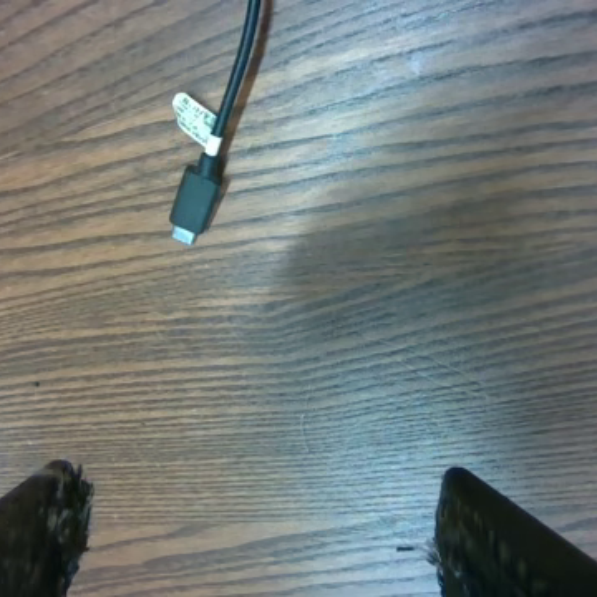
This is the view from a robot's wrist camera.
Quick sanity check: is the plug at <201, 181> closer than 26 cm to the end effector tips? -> Yes
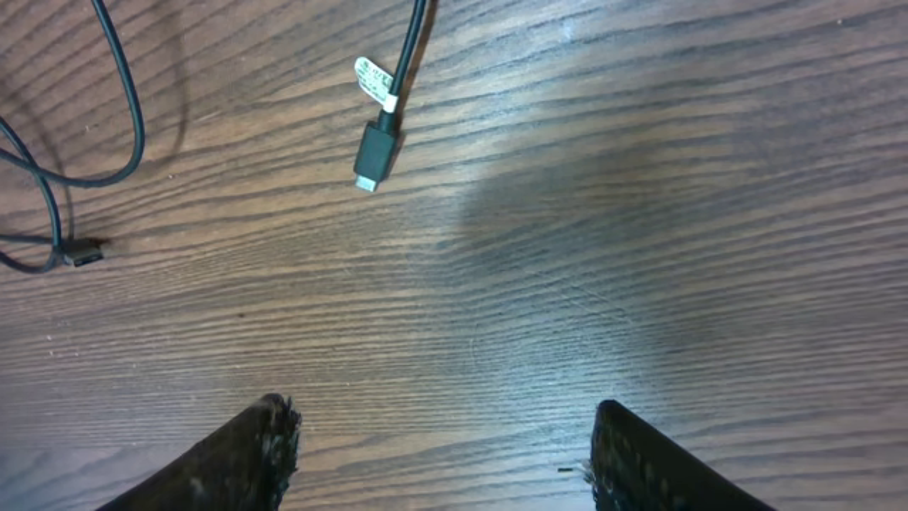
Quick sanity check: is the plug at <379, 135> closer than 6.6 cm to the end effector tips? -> No
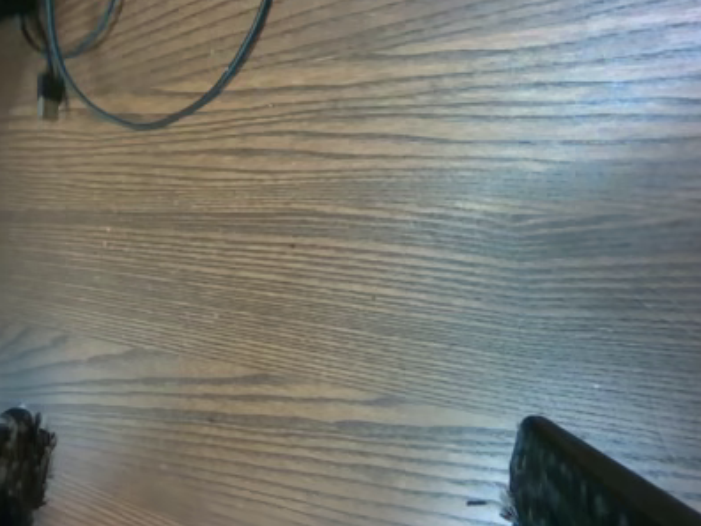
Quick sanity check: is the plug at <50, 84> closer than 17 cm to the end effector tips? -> No
